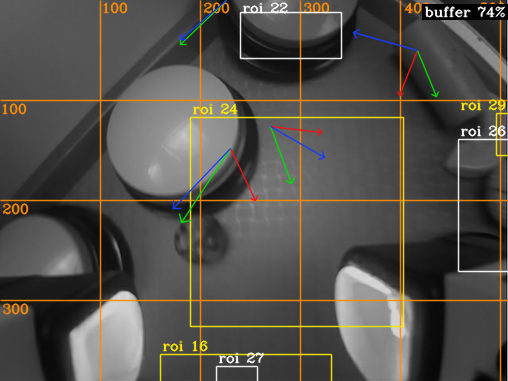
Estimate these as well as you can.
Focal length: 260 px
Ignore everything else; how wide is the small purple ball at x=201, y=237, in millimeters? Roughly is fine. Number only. 26
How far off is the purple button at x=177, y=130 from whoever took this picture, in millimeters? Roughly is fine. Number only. 128
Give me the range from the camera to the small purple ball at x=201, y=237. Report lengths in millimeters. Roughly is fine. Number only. 128
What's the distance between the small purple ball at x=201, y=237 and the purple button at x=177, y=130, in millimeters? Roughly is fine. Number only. 54
